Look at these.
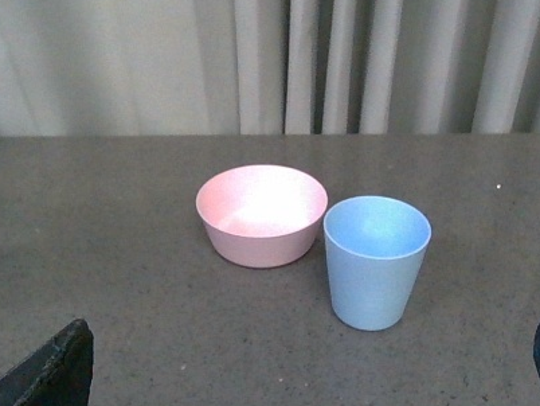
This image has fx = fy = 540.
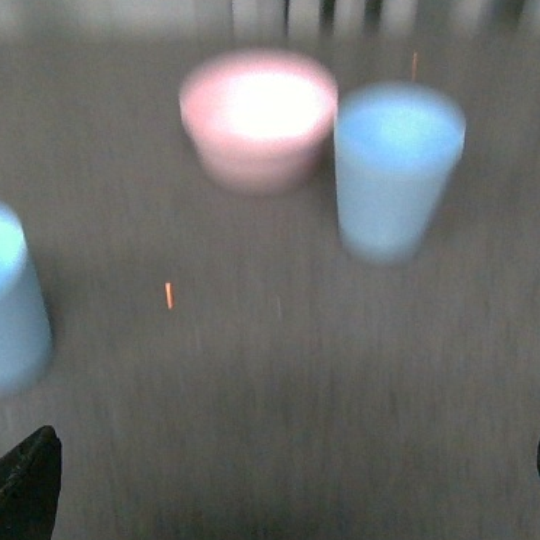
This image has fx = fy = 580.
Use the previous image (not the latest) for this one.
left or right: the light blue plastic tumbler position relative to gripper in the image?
Right.
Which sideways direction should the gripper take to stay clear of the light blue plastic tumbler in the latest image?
Left.
